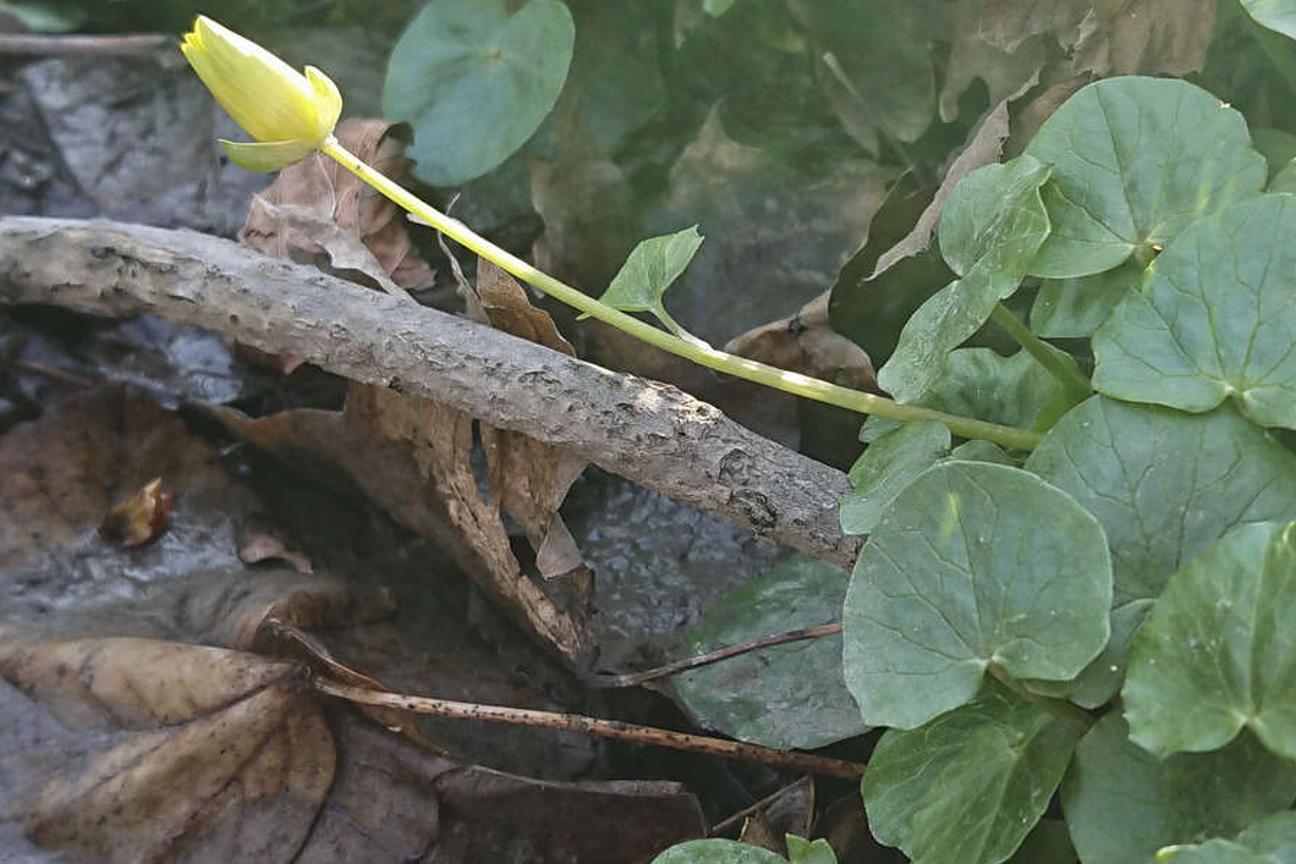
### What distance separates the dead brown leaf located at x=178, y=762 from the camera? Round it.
20 centimetres

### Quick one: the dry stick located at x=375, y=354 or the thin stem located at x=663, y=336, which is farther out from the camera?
the dry stick

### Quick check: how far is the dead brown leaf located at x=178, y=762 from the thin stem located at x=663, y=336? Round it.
6 centimetres

